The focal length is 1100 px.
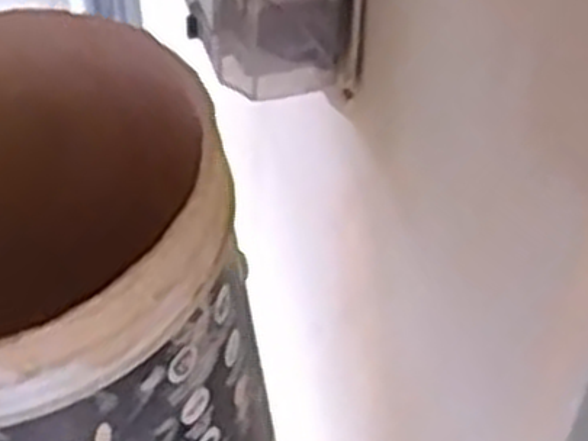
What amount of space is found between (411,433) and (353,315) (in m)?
0.078

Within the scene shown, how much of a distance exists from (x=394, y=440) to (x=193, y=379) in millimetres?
443

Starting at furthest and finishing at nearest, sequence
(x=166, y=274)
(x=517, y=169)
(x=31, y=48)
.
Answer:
(x=517, y=169) > (x=31, y=48) > (x=166, y=274)

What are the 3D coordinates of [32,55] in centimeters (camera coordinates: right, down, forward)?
(-6.5, -4.1, 27.9)

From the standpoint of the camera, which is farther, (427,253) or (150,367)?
(427,253)

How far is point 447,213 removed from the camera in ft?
1.717

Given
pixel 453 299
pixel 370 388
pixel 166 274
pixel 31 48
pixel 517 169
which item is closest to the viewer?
pixel 166 274

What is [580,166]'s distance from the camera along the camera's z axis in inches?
17.34

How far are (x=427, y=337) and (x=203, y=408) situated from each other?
13.30 inches

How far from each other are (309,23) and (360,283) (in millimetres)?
162

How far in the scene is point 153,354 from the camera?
22.9cm

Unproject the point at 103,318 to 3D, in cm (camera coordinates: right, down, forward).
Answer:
(-3.6, 1.8, 21.1)

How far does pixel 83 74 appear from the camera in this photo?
280 millimetres

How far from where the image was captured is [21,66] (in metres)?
0.282

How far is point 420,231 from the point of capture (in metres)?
0.552

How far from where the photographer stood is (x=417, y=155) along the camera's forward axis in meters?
0.533

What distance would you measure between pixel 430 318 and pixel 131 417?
353 millimetres

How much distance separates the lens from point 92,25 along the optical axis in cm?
26.8

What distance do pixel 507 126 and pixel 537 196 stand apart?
32mm

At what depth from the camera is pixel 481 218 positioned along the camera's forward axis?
0.500 m

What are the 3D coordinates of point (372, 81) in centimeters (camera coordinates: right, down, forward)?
(4.0, -7.1, 56.3)

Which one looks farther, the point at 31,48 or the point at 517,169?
the point at 517,169

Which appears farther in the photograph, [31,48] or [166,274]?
[31,48]
